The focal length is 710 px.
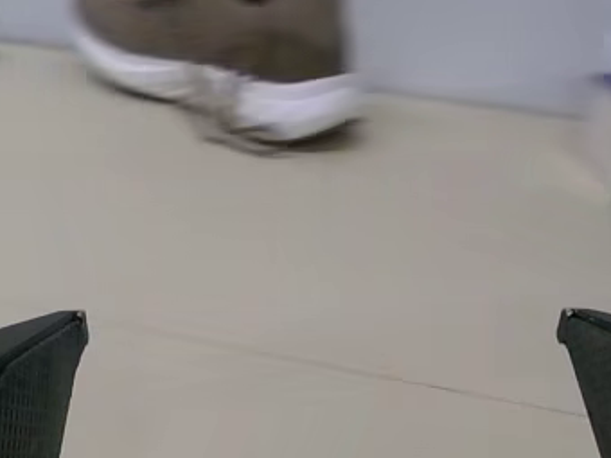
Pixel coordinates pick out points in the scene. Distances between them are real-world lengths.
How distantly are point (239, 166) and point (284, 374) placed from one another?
206 millimetres

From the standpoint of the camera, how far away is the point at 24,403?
7.5 cm

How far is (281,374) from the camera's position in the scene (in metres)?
0.271

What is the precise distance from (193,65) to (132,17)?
6.5cm

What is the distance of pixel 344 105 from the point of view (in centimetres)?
48.2

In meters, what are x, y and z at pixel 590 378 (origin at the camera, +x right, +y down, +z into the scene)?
(0.039, 0.021, 0.099)

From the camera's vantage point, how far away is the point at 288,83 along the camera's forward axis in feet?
1.577

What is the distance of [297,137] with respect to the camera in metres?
0.476

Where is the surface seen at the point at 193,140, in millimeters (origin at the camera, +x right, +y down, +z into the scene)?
(-77, -60, 480)

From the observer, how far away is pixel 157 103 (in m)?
0.537

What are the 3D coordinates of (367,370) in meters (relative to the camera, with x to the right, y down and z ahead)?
(0.024, 0.056, 0.279)

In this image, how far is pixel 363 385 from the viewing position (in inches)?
10.66

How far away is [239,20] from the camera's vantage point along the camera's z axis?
47.8cm

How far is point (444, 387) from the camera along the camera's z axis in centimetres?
27.4
